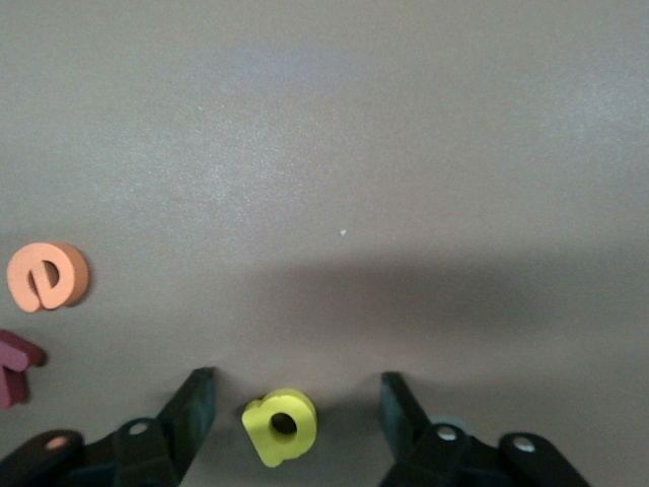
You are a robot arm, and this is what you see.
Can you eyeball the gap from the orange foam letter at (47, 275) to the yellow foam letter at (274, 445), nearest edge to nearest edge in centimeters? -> 7.5
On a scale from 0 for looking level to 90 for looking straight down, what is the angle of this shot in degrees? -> 87
